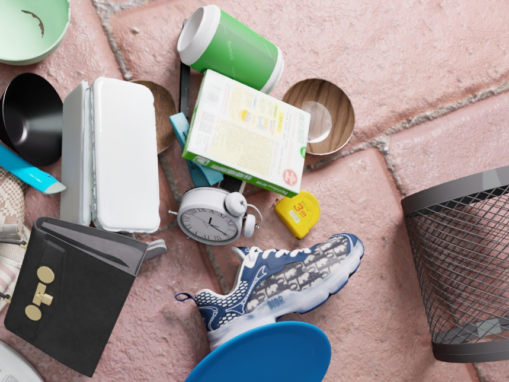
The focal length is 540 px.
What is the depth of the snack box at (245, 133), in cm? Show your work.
Edge pixels: (193, 110), (306, 152)
Actual size parallel to the image plane ≈ 16.6 cm
Size in pixels = √((306 - 193)² + (152 - 110)²) = 121 px
Depth = focal length × actual size / size in pixels = 540 × 16.6 / 121 = 74.1 cm
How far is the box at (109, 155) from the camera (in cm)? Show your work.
Edge pixels: (114, 78), (110, 231)
Actual size parallel to the image plane ≈ 20.9 cm
Size in pixels = √((114 - 110)² + (231 - 78)²) = 153 px
Depth = focal length × actual size / size in pixels = 540 × 20.9 / 153 = 73.8 cm
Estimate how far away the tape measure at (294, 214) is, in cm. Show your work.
Edge pixels: (277, 200), (306, 235)
Actual size parallel to the image plane ≈ 6.7 cm
Size in pixels = √((306 - 277)² + (235 - 200)²) = 45 px
Depth = focal length × actual size / size in pixels = 540 × 6.7 / 45 = 80.4 cm
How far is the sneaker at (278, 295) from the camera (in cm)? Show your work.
Edge pixels: (198, 309), (362, 243)
Actual size parallel to the image plane ≈ 24.8 cm
Size in pixels = √((362 - 198)² + (309 - 243)²) = 177 px
Depth = focal length × actual size / size in pixels = 540 × 24.8 / 177 = 75.7 cm
